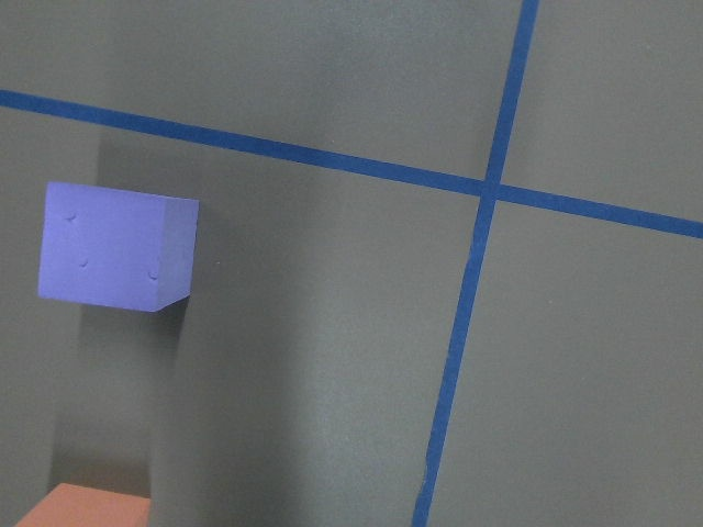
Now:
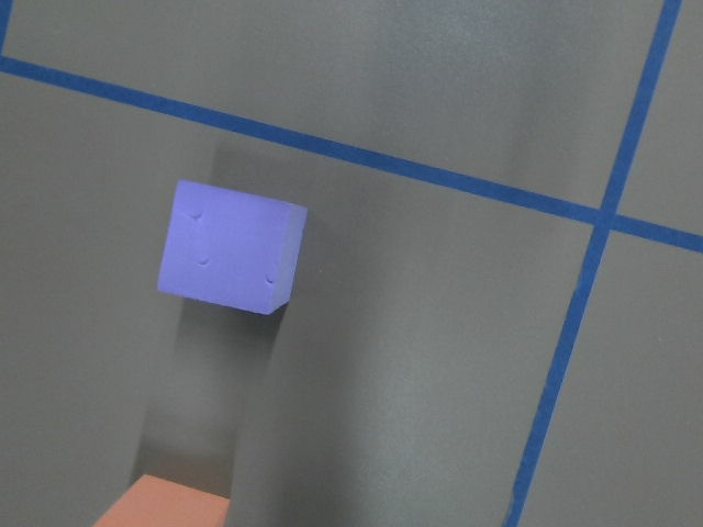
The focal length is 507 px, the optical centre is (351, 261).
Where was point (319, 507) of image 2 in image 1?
[240, 496]
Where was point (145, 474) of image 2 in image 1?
[61, 483]
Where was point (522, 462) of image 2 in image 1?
[432, 431]
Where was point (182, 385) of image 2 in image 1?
[90, 390]
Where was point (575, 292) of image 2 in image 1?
[468, 263]
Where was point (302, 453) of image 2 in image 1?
[218, 446]
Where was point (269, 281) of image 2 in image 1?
[153, 278]
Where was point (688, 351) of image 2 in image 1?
[579, 310]
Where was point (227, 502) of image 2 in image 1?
[148, 501]
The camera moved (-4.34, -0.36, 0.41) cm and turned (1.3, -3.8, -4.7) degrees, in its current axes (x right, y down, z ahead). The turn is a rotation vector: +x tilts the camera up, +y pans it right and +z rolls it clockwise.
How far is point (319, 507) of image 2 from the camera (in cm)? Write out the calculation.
Match in image 1: (240, 496)
Lens distortion: small
With the camera's turn undone = (240, 496) rotated by (-1.3, 3.8, 4.7) degrees = (255, 498)
Disparity in x = 255 − 319 = -64 px
Pixels from centre = 255 − 351 = -96 px
Depth = (focal length × move right − pixels from centre × move ahead) / disparity = (507 × (-4.34) − (-96) × 0.41) / (-64) = (-2200.38 − (-39.36)) / (-64) = -2161.02 / (-64) = 33.8 cm
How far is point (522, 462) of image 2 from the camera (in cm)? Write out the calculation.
Match in image 1: (432, 431)
Lens distortion: small
With the camera's turn undone = (432, 431) rotated by (-1.3, 3.8, 4.7) degrees = (453, 454)
Disparity in x = 453 − 522 = -69 px
Pixels from centre = 453 − 351 = 102 px
Depth = (focal length × move right − pixels from centre × move ahead) / disparity = (507 × (-4.34) − 102 × 0.41) / (-69) = (-2200.38 − 41.82) / (-69) = -2242.2 / (-69) = 32.5 cm
